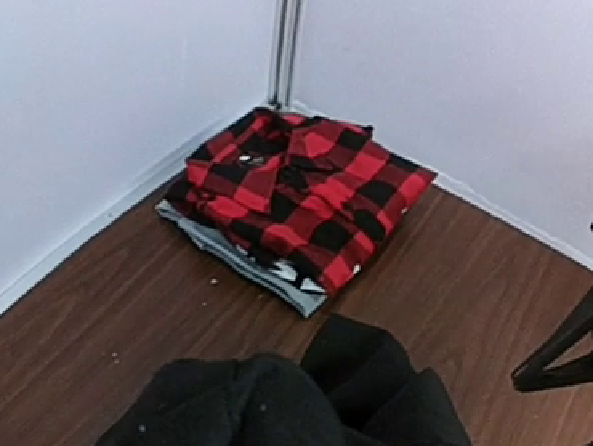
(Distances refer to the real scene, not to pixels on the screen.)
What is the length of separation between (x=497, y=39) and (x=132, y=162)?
0.490 meters

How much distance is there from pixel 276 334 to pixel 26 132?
0.334 meters

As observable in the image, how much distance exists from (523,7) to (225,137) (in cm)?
40.0

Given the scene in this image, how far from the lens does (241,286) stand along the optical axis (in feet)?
1.914

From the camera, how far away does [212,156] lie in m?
0.640

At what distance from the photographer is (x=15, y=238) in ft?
1.790

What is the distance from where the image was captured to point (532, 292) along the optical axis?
0.613 metres

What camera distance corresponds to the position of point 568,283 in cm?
63.2

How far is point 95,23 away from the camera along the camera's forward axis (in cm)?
52.1

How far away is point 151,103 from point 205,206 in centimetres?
17.2

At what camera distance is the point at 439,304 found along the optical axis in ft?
1.929

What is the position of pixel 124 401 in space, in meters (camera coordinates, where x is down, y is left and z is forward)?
(0.164, 0.165, 0.472)

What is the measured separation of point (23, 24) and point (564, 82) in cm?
61.1

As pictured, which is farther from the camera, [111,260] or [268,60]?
[268,60]

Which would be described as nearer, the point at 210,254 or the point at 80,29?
the point at 80,29

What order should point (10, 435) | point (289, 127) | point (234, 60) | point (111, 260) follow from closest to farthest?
point (10, 435)
point (111, 260)
point (289, 127)
point (234, 60)

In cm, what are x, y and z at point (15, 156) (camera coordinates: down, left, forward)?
(-7.5, 28.9, 50.5)

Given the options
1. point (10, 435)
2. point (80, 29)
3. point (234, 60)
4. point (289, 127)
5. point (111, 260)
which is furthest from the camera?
point (234, 60)

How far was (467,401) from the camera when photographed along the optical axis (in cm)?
49.9

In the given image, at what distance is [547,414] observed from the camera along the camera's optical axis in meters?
0.491

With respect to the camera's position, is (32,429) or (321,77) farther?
(321,77)

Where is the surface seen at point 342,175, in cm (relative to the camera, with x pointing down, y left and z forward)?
(-5.6, -5.4, 63.9)

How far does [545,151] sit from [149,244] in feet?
1.720
